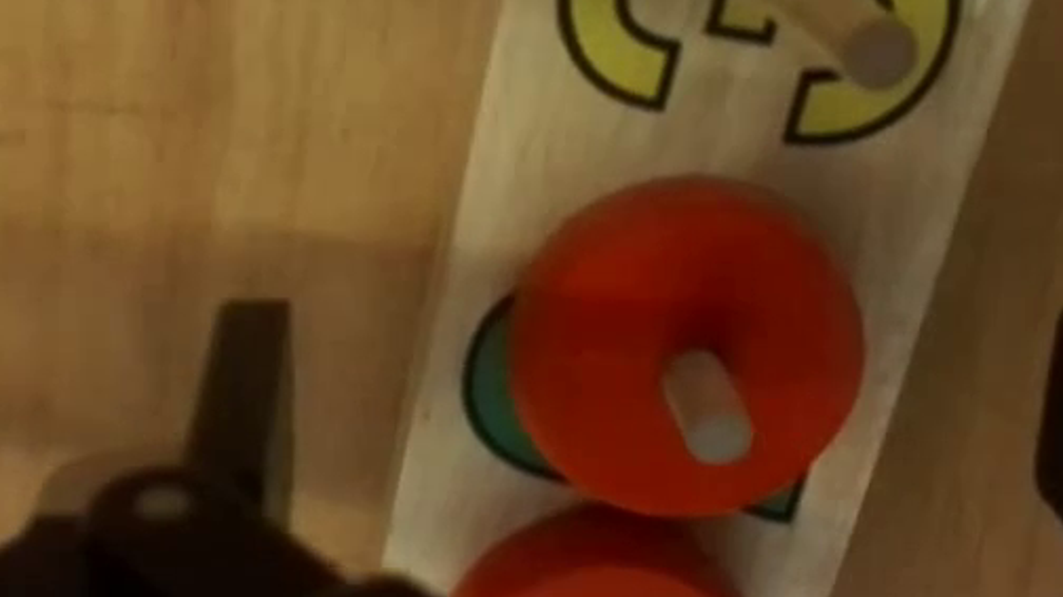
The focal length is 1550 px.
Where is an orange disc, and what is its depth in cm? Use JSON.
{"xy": [684, 268], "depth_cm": 16.2}
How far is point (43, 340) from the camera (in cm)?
18.1
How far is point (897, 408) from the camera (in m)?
0.188
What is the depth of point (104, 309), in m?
0.180
